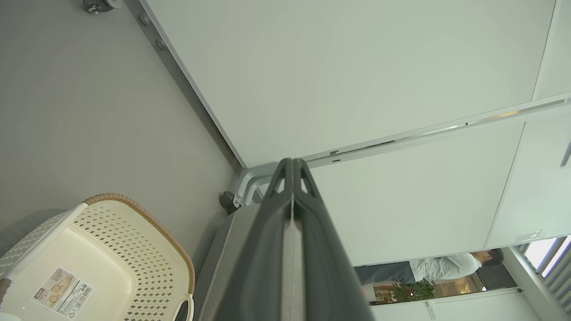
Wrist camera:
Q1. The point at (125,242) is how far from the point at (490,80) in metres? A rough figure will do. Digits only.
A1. 1.14

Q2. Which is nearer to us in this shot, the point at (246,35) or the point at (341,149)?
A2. point at (246,35)

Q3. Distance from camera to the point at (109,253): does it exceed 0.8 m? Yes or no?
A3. no

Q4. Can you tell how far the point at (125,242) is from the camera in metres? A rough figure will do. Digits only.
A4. 0.44

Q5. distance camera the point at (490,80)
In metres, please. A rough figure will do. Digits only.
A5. 0.70

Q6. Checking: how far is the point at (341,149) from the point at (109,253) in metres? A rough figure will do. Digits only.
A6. 0.81

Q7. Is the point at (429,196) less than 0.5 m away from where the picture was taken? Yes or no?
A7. no

